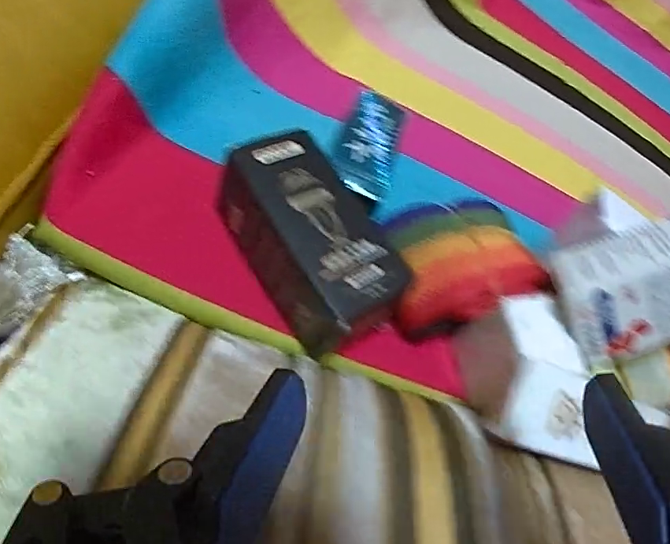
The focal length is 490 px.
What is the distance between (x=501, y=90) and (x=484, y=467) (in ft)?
0.985

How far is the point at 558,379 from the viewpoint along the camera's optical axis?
0.484 feet

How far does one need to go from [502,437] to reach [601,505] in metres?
0.052

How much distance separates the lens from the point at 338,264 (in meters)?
0.174

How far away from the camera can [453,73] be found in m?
0.332

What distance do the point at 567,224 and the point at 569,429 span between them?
0.129m

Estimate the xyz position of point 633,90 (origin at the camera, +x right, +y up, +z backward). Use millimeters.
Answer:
(339, 215, -459)

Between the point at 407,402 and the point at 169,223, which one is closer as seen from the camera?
the point at 407,402

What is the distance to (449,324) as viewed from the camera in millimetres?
204

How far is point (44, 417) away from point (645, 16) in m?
0.690

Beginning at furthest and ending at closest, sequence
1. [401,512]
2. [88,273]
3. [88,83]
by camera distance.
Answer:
[88,83], [88,273], [401,512]

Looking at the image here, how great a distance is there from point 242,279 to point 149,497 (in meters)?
0.132

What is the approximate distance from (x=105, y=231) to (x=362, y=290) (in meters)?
0.111

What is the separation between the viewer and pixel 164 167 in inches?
8.40

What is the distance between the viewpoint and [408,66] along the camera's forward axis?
0.313 metres

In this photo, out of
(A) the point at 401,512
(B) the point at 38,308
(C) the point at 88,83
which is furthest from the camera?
(C) the point at 88,83

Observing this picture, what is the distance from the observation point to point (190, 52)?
221mm

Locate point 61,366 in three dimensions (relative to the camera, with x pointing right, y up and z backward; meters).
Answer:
(-0.097, -0.032, -0.147)

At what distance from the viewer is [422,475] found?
137 mm

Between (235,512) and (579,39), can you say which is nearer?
(235,512)

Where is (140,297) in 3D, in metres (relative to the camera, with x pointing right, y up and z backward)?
(-0.080, -0.010, -0.187)

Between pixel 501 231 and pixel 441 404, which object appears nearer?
pixel 441 404

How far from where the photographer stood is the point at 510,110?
1.099 ft
